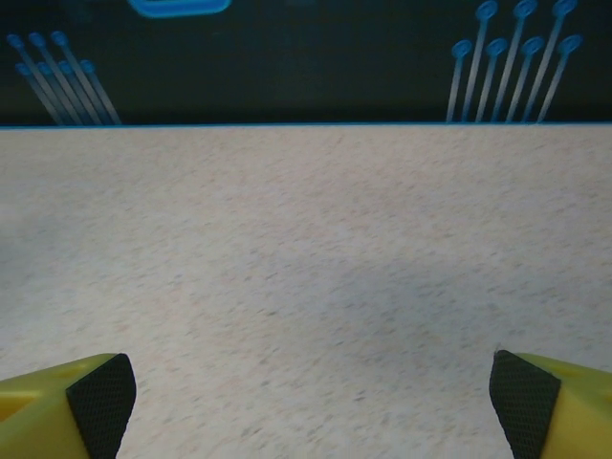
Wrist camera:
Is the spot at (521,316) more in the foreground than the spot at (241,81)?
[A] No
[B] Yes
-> [B] Yes
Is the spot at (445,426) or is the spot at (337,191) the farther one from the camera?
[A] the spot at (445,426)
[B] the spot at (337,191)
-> [B] the spot at (337,191)
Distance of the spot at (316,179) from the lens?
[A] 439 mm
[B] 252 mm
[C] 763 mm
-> [A] 439 mm
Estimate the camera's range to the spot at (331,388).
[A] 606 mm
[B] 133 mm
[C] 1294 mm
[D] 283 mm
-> [D] 283 mm
